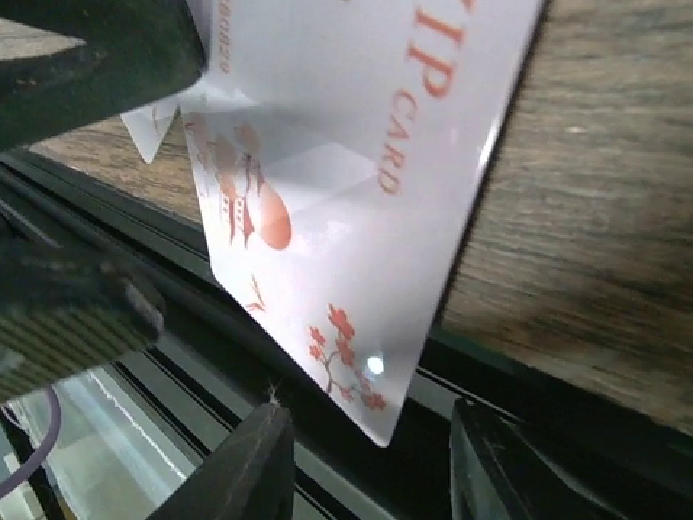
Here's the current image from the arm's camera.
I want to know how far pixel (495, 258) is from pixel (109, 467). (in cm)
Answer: 34.7
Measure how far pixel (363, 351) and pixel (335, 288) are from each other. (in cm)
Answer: 1.1
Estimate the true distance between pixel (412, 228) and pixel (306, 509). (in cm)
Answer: 9.2
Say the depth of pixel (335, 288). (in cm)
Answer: 9.2
